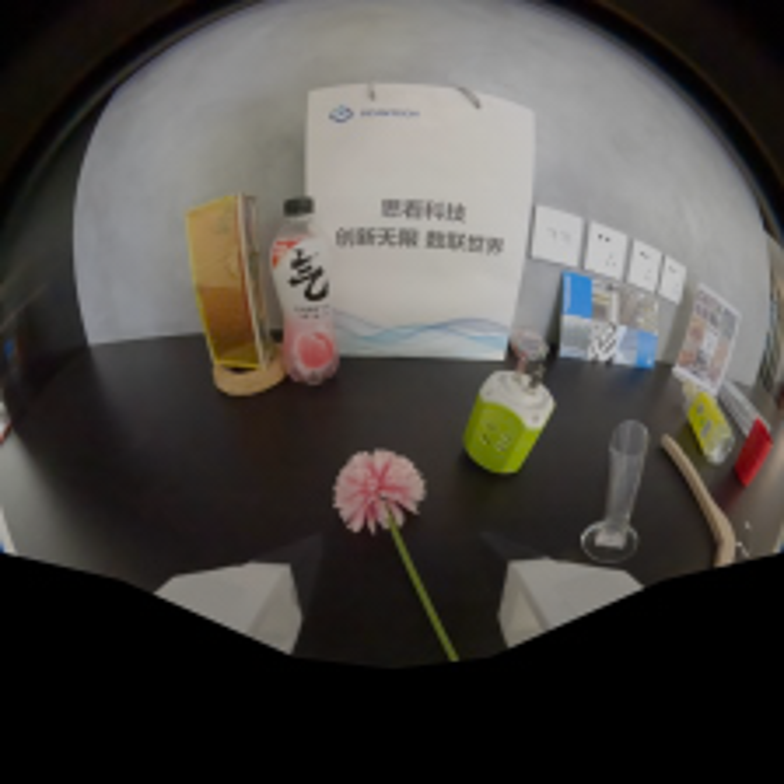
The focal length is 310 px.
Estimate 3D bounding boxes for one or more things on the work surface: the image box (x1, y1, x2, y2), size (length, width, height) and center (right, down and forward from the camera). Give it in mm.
- pink flower: [336, 452, 424, 532]; [57, 39, 41]; [-10, 69, 202] mm

